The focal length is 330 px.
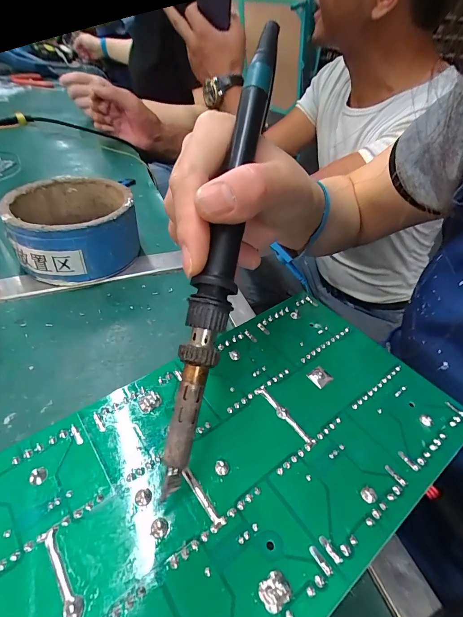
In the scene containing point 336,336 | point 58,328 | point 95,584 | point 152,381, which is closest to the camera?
point 95,584

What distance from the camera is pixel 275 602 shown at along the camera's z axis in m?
0.128

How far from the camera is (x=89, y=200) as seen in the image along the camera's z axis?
37.9 centimetres

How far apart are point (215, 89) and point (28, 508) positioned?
638mm

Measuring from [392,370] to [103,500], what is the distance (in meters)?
0.180

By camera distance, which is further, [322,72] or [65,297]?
[322,72]

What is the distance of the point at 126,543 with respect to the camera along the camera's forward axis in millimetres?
139

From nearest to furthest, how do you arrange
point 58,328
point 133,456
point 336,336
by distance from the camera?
point 133,456, point 336,336, point 58,328

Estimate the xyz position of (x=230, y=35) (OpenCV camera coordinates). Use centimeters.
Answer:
(-0.2, -46.3, 55.2)

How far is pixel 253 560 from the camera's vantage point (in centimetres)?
13.8

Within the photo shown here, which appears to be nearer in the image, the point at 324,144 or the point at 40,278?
the point at 40,278

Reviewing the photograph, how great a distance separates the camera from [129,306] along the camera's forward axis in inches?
12.37

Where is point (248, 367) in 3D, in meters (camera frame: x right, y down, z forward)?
(0.011, 0.037, 0.208)

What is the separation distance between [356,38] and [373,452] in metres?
0.592

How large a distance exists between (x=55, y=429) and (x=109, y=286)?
0.186 m

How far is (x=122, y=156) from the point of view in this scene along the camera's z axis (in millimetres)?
548

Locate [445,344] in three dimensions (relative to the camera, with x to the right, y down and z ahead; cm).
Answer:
(14.7, 2.5, 22.8)

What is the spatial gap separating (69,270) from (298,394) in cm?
23.8

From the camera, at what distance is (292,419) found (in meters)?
0.184

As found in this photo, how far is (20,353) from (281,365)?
8.42 inches

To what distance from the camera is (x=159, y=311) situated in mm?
313

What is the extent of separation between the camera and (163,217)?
1.446 feet

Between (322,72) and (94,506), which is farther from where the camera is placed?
(322,72)
